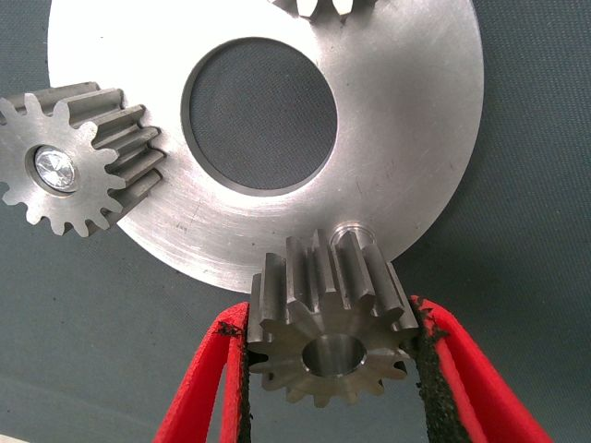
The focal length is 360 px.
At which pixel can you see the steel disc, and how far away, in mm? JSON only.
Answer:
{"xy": [405, 158], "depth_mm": 116}

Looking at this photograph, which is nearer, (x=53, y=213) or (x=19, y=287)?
(x=53, y=213)

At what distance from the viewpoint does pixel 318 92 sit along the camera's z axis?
0.114 m

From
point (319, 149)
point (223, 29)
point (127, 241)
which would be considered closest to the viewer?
point (223, 29)

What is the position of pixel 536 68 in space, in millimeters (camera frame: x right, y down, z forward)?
(73, -46, 108)

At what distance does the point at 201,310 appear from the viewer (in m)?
0.161

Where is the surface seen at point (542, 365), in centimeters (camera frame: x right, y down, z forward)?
(11.3, 6.9, 16.4)

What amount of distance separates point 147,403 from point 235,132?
16.2cm

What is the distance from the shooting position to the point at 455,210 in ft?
0.430

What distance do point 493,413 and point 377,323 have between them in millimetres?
27

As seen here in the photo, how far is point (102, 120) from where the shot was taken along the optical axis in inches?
3.61

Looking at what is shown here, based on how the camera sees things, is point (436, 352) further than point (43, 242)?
No

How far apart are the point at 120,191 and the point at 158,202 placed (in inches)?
0.97

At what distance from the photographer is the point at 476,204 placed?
129 millimetres

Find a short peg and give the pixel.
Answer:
(367, 236)

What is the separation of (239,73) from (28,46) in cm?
6.9

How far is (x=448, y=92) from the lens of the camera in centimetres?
10.6

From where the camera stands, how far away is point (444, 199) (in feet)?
0.399

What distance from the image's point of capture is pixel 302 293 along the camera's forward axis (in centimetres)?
8.1

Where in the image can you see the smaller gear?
[329, 336]
